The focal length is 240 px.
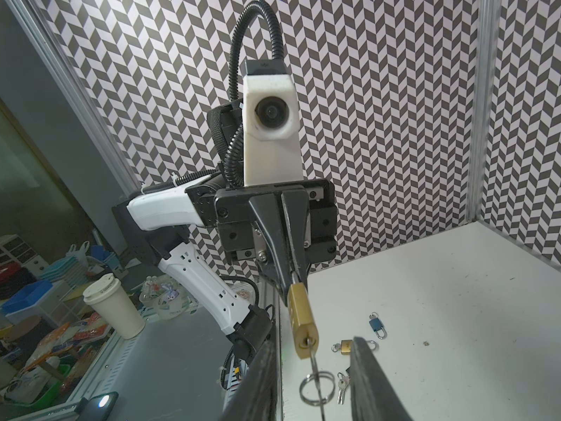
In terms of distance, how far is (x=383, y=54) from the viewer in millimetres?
591

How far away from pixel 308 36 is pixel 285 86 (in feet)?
1.742

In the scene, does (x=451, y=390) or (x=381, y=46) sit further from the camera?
(x=381, y=46)

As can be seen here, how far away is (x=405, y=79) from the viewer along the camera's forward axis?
614mm

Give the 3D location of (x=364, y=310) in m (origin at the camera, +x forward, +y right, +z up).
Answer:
(0.587, 0.223, -0.248)

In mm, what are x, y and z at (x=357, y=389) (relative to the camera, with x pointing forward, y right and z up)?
(73, 26, -57)

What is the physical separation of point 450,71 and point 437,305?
0.586 m

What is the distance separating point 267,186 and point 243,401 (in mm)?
154

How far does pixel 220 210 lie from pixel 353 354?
0.457 feet

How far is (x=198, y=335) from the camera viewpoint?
687 millimetres

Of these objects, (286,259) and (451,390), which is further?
(451,390)

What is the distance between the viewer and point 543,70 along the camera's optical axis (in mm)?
477

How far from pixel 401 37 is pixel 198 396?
93.8 centimetres

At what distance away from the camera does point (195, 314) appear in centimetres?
76.9

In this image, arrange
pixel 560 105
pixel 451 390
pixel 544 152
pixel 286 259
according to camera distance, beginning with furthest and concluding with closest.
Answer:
1. pixel 544 152
2. pixel 560 105
3. pixel 451 390
4. pixel 286 259

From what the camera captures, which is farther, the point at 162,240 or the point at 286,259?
the point at 162,240

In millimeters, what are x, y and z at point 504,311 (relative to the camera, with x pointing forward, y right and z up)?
(457, 496, -210)

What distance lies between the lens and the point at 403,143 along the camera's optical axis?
680 millimetres

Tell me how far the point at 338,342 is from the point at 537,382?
0.360m

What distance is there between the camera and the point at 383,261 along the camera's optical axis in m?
0.716

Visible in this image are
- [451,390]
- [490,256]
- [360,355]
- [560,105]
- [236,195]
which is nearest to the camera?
[360,355]

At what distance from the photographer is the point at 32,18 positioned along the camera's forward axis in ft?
1.799

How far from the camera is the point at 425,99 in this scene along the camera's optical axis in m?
0.635
